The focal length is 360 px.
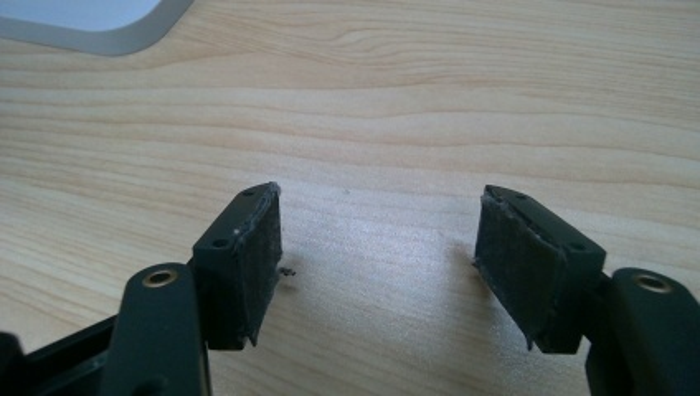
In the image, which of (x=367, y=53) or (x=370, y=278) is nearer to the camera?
(x=370, y=278)

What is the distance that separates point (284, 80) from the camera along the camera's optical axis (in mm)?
151

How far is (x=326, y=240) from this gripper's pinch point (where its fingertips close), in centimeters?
1.8

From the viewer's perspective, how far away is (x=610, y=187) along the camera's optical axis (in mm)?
122

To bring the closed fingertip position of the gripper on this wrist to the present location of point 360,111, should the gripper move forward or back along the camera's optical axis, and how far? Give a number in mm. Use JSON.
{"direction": "forward", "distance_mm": 29}

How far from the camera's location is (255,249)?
2.94 inches

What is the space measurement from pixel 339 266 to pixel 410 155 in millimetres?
49

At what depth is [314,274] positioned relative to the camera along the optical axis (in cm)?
10.9

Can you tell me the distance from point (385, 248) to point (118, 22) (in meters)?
0.150

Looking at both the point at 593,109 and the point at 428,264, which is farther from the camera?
the point at 593,109

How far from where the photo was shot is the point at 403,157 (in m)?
0.130

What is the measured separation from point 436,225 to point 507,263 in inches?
1.43

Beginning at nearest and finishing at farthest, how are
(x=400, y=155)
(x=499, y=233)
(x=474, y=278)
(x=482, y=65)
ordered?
(x=499, y=233), (x=474, y=278), (x=400, y=155), (x=482, y=65)

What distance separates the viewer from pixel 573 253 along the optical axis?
0.063 meters

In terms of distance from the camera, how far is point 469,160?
5.07 inches

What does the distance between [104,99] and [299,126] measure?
0.084 m

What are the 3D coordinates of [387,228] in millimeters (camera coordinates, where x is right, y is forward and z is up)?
(12, 116, -10)

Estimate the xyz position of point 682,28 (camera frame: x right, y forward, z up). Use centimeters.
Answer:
(15.3, 16.4, 7.7)

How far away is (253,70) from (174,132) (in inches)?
1.70

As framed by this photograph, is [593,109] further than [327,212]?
Yes

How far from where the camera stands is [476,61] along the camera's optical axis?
15.5 cm

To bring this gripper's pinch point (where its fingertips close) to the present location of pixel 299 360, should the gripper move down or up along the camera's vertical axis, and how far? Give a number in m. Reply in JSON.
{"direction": "down", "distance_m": 0.037}

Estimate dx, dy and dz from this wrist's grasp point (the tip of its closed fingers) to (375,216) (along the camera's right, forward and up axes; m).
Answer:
(0.000, 0.006, 0.000)

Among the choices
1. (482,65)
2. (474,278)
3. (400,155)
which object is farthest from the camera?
(482,65)

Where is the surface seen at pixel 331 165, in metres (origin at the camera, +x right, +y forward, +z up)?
(-0.007, 0.129, 0.011)

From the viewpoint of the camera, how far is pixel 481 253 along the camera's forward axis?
10.4 cm
